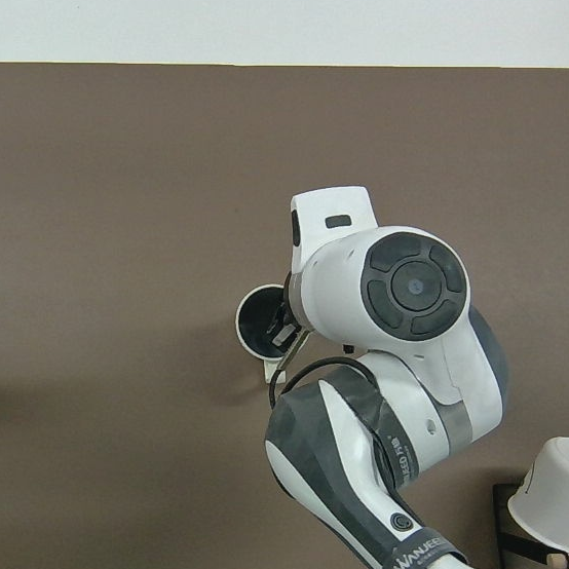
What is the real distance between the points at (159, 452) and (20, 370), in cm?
19.8
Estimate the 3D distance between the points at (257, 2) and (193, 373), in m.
0.493
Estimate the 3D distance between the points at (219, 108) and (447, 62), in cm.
29.9
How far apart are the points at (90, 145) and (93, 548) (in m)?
0.498
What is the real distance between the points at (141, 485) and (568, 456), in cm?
46.7
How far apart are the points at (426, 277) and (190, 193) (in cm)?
49.7
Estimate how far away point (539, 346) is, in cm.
85.2
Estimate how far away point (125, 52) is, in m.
0.898
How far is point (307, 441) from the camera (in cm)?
47.6
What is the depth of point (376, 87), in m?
0.890
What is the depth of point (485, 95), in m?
0.889
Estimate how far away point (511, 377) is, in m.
0.850
